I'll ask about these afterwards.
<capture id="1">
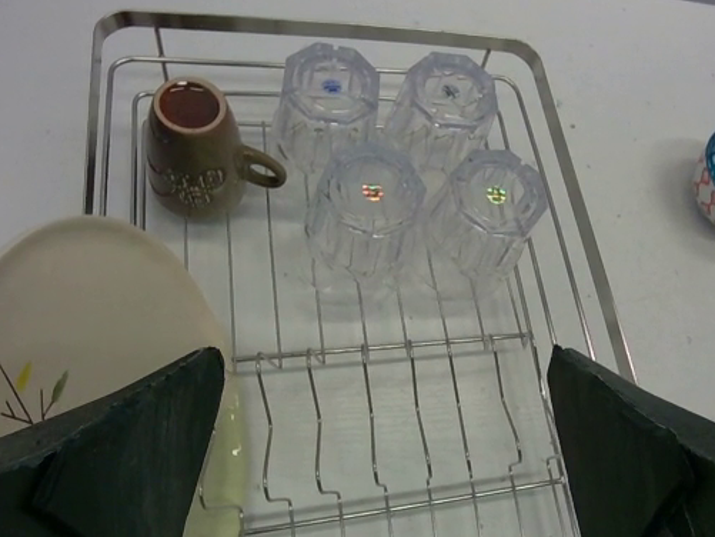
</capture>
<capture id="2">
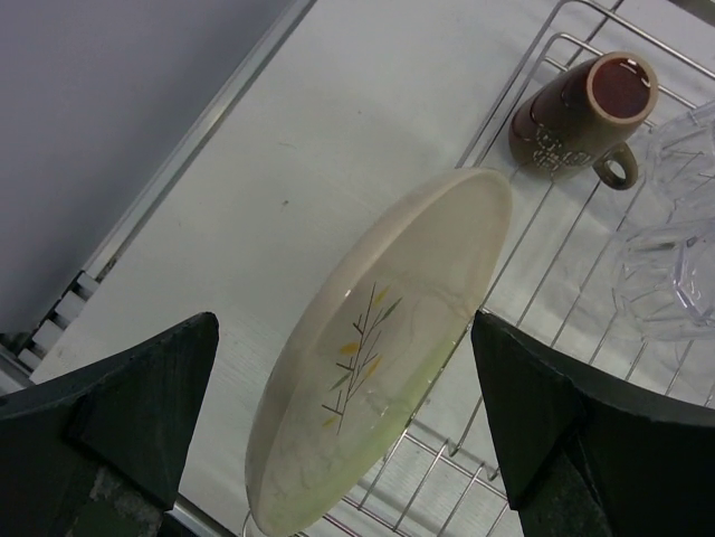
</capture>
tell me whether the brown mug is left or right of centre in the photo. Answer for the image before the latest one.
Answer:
Left.
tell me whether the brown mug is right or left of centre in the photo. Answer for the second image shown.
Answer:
Right.
